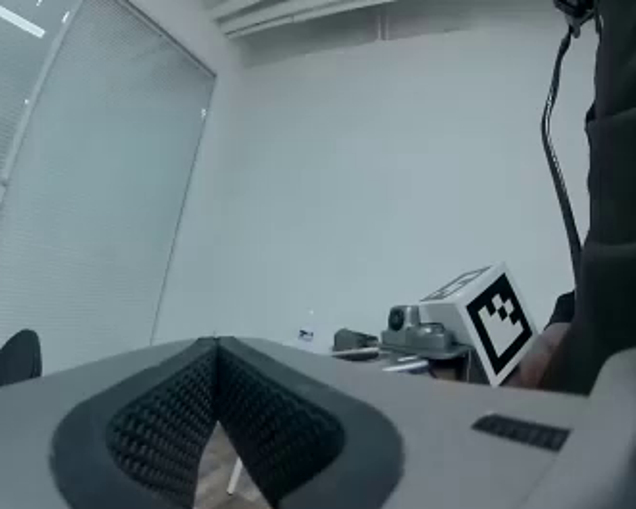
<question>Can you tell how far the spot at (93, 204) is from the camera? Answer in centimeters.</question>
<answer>Roughly 121.3 centimeters from the viewpoint.</answer>
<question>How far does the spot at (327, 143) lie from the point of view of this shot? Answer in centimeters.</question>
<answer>About 181.1 centimeters from the camera.</answer>
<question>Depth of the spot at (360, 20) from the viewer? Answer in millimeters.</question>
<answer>I'd say 1856 millimeters.</answer>
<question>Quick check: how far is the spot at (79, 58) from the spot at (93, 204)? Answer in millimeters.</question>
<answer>They're about 819 millimeters apart.</answer>
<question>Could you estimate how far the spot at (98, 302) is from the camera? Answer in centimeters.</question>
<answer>Somewhere near 137.4 centimeters.</answer>
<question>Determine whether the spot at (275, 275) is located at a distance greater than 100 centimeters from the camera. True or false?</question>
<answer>true</answer>
